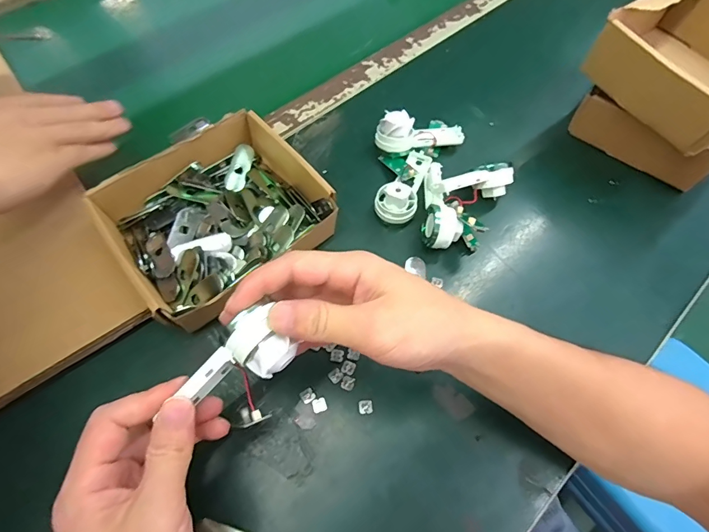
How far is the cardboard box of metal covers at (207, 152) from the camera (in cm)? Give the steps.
Edge pixels: (124, 274), (298, 153)
Real size ≈ 18.6 cm
Size in pixels = sqrt((298 - 124)^2 + (274 - 153)^2) = 212 px
Focal length ≈ 410 px
Distance = focal length * real size / size in pixels = 410 * 18.6 / 212 = 36.0 cm
